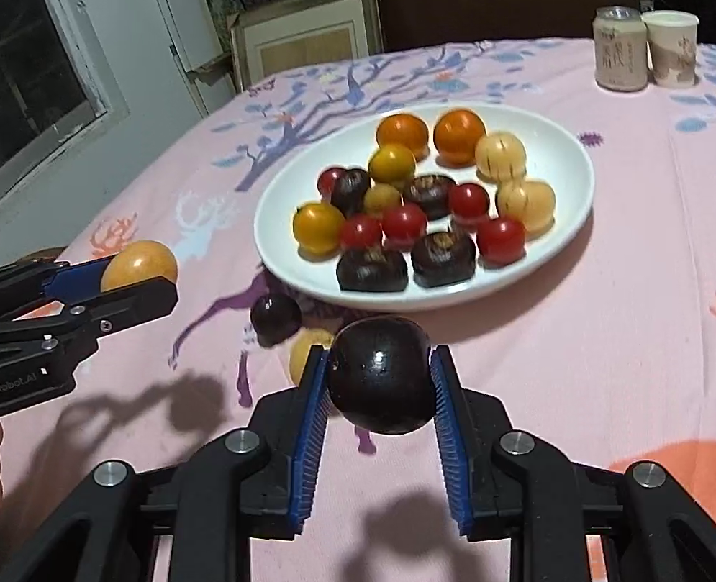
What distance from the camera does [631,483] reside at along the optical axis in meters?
0.062

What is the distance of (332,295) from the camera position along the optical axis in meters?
0.250

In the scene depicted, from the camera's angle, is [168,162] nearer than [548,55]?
No

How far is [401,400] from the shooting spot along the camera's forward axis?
0.357 ft

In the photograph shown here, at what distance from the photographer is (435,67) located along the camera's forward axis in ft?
1.872

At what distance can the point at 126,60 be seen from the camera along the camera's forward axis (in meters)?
1.247

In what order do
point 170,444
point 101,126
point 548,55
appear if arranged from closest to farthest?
point 170,444 → point 548,55 → point 101,126

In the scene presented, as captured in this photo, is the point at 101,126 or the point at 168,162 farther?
the point at 101,126

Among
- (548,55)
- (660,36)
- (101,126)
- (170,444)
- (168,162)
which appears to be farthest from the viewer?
(101,126)

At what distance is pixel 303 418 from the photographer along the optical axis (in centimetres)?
9.2

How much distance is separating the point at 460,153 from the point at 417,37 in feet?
3.809

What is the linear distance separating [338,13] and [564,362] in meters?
1.447

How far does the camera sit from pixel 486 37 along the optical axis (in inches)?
46.26

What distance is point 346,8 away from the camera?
4.122 feet

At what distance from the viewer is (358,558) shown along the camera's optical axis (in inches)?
6.99

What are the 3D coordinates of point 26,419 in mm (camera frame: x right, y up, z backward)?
(-286, -118, -292)

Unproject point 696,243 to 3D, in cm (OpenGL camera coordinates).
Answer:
(22.5, 2.6, -23.1)

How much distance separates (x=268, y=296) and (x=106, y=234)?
31.3 cm

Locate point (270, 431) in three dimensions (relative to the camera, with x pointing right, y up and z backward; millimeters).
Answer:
(-18, -29, -88)

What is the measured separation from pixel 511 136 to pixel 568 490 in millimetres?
310

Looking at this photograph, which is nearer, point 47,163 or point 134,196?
point 134,196

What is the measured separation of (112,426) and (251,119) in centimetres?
49.4

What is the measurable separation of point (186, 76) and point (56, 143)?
0.572 meters
